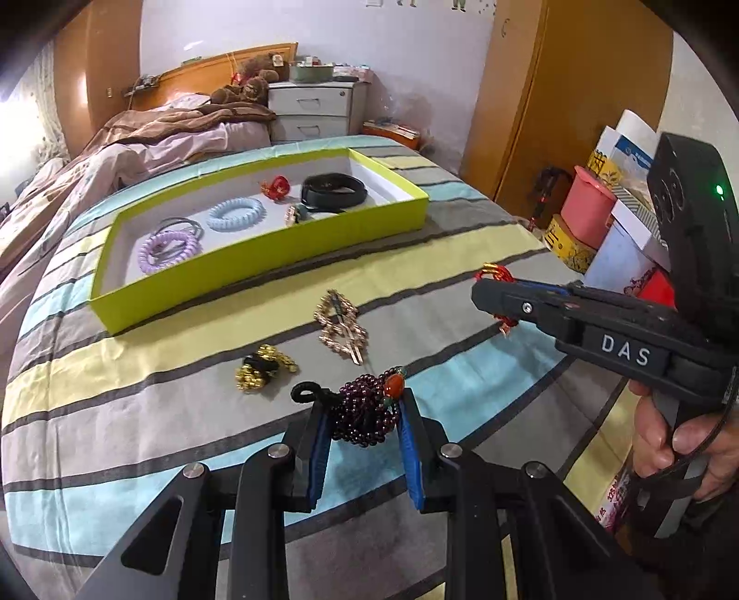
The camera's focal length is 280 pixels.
[request] Is the gold rhinestone hair clip at column 342, row 330 or the pink container at column 591, row 208 the nearer one?
[reply] The gold rhinestone hair clip.
[request] Now find how far the lime-green box at column 259, row 249 is from the pink container at column 591, row 208. I need it in centimetres.
[reply] Approximately 92.4 cm.
[request] Distance from camera: which is greater, the red ornament at column 276, row 187 or the spot at pixel column 321, row 170?
[reply] The spot at pixel column 321, row 170 is further.
